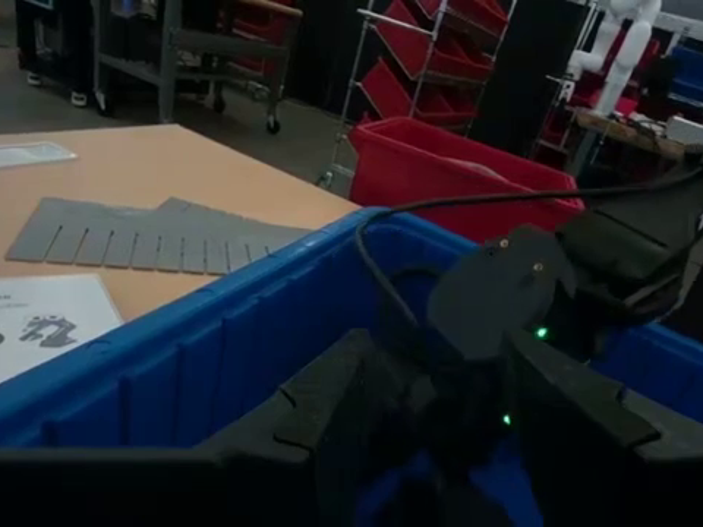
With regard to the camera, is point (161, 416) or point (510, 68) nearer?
point (161, 416)

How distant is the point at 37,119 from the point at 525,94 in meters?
3.305

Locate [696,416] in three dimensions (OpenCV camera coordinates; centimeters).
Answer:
(26.9, 11.9, 34.2)

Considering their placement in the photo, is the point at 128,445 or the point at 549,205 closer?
the point at 128,445

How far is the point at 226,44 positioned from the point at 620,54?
2.606m

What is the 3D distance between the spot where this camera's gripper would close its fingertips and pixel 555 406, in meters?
0.036

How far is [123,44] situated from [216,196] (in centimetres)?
315.0

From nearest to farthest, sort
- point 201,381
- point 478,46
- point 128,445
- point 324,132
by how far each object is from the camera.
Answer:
point 128,445 → point 201,381 → point 478,46 → point 324,132

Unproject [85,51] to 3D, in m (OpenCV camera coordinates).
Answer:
(-1.781, -1.427, 3.349)

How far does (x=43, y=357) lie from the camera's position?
455mm

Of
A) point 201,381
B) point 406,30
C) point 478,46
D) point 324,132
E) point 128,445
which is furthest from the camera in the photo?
point 324,132

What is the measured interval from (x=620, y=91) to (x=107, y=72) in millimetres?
3203

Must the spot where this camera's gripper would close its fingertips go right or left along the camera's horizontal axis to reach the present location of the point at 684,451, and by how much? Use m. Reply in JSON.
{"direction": "right", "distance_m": 0.020}

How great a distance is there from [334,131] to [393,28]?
1843mm

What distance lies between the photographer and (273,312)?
12.08 inches

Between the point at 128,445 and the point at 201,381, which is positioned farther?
the point at 201,381

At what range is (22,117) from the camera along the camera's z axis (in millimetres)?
3024

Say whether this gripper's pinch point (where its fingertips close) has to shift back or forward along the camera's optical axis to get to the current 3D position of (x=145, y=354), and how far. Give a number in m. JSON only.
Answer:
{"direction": "forward", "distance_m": 0.115}

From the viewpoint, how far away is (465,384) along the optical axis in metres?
0.261

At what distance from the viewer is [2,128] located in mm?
2815

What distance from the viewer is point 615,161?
354.6 centimetres

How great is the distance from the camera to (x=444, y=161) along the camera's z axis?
1087 mm

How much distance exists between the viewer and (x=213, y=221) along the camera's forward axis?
0.829m

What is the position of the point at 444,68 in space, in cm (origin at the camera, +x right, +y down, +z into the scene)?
(61.4, -128.5, 307.1)

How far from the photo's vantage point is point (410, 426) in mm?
275

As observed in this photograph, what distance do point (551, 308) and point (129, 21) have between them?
3961mm

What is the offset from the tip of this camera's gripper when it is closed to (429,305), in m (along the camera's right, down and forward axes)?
(0.023, 0.003, 0.151)
